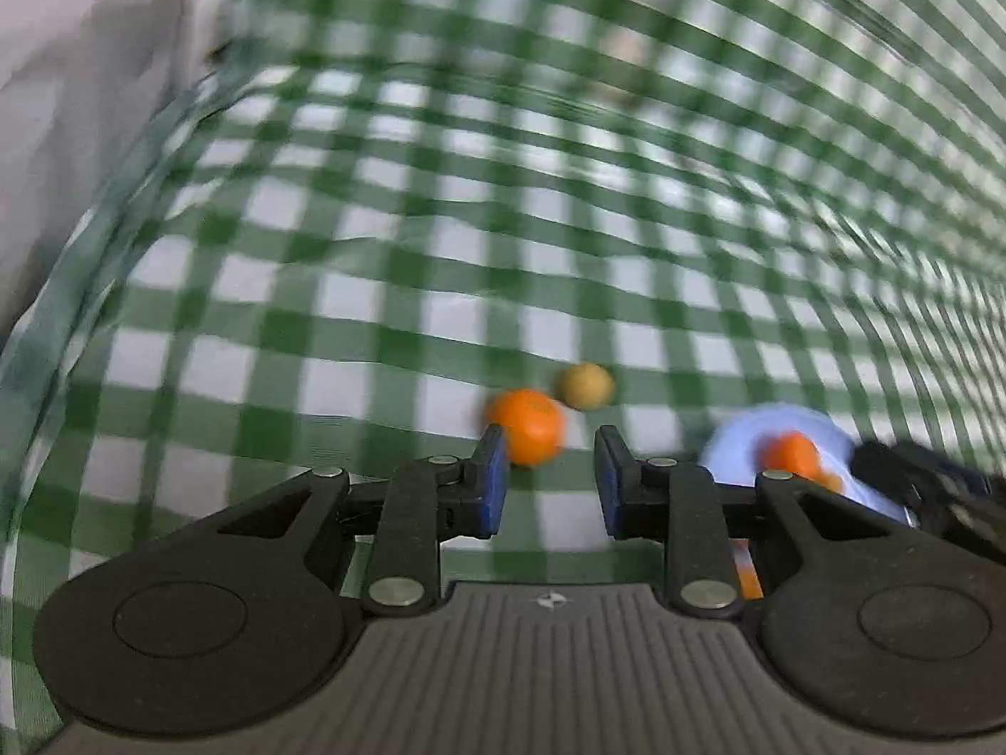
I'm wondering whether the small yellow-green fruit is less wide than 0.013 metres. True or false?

False

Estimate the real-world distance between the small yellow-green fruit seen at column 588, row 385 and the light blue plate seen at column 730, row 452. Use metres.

0.097 metres

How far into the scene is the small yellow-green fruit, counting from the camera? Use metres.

0.289 metres

